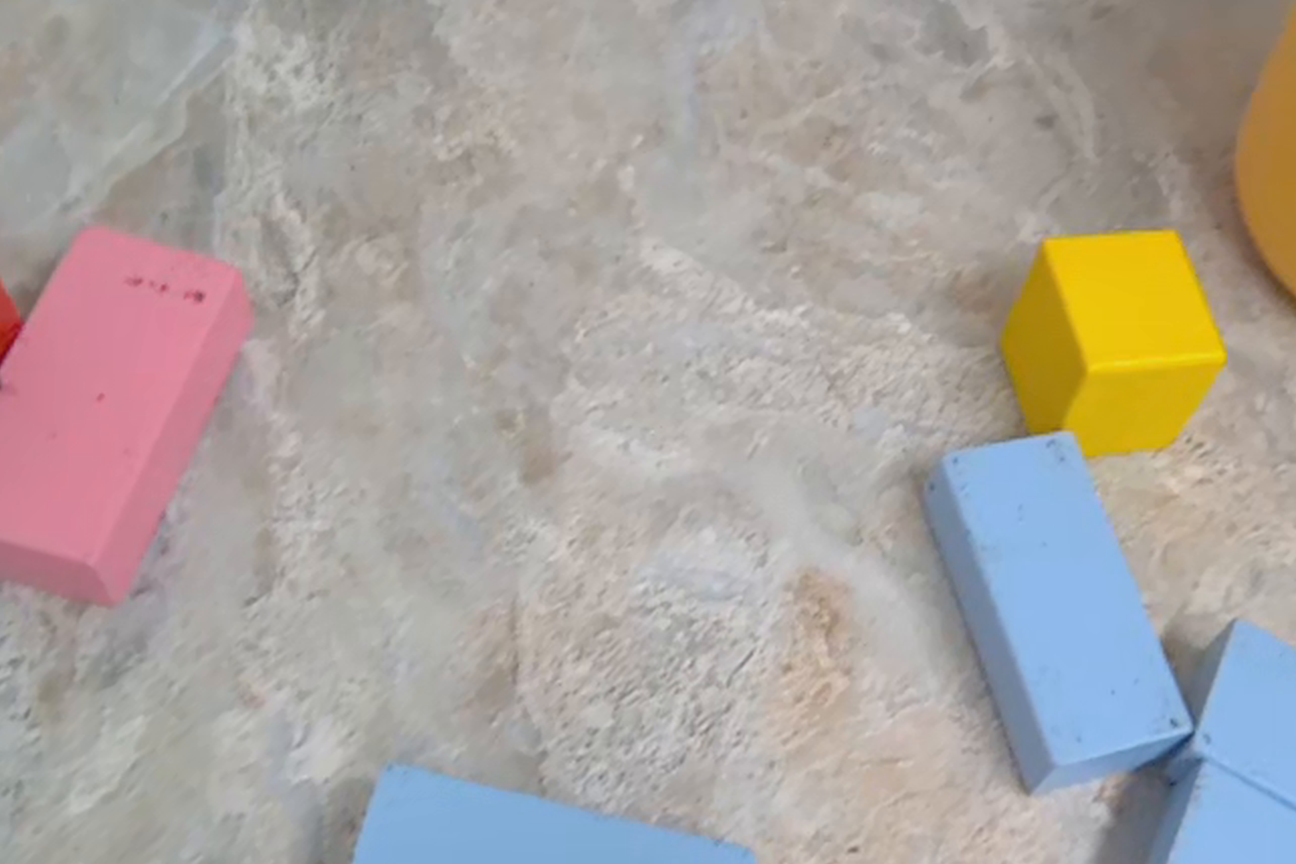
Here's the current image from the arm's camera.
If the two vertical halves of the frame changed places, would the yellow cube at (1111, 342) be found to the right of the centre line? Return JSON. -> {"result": "no"}
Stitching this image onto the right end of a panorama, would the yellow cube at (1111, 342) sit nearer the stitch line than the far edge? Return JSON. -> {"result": "no"}
